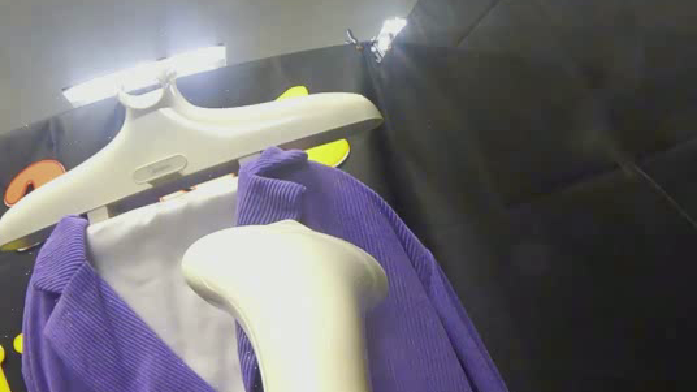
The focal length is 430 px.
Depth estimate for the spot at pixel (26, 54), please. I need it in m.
1.763 meters
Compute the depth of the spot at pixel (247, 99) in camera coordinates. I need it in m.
1.128 meters
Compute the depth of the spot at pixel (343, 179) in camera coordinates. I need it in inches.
13.0 inches
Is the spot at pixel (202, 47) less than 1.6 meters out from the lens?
No
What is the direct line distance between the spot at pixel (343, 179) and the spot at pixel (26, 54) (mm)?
2477 millimeters
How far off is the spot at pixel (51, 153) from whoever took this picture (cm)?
89.8 centimeters
